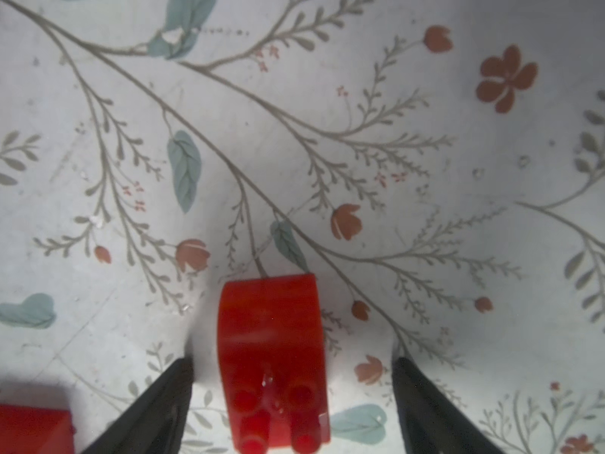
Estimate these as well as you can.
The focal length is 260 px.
### Distance from the jaw tips to the floral table cover at (x=412, y=150) along the approach axis?
0.8 in along the approach axis.

### Which horizontal and vertical shift centers the end effector on the floral table cover at (x=412, y=150)?
Needs 1.5 in right and 2.8 in up to point at the floral table cover at (x=412, y=150).

### How far is the red lego brick at (x=269, y=324) from me, looking through this camera?
Somewhere near 3.0 in.

### Looking at the wrist feed, should the fingers be moved up or down to point at the red lego brick at (x=269, y=324)?
Move the hand up.

